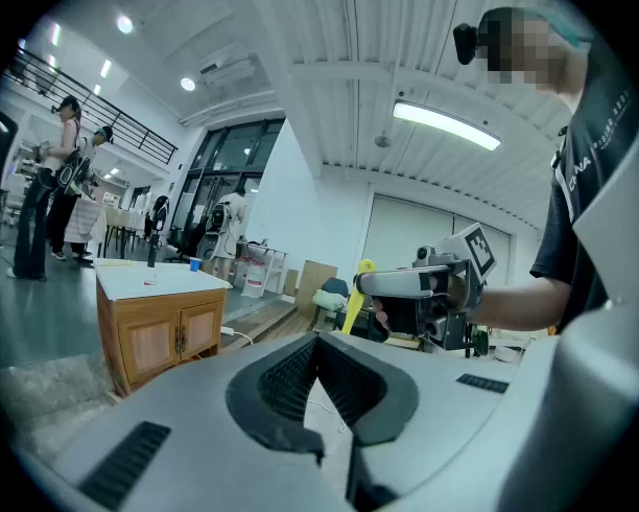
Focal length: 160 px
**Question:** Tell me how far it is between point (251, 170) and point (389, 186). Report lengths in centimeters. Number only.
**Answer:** 331

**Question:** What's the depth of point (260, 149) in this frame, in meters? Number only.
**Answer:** 3.75

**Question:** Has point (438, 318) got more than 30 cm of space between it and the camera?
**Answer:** no

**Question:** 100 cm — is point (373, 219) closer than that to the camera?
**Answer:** no

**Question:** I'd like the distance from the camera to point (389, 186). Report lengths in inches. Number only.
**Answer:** 107

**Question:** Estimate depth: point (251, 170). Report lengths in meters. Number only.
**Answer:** 3.56

